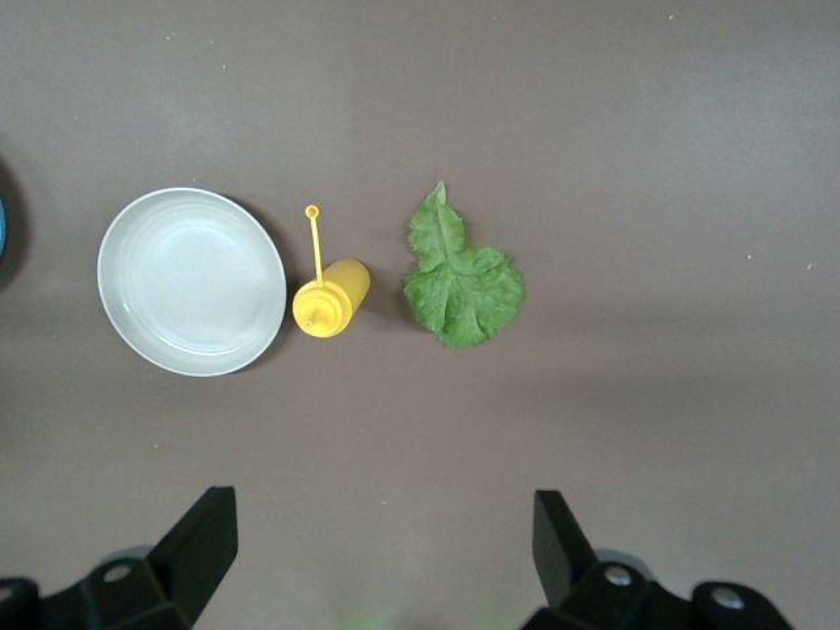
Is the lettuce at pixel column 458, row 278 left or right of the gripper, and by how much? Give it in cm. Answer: 5.1 cm right
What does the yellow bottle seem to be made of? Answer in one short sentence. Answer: It seems to be made of plastic.
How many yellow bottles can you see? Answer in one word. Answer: One
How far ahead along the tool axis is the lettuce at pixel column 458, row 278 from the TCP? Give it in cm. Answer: approx. 37.3 cm
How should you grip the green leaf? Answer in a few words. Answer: Gently, to avoid tearing it
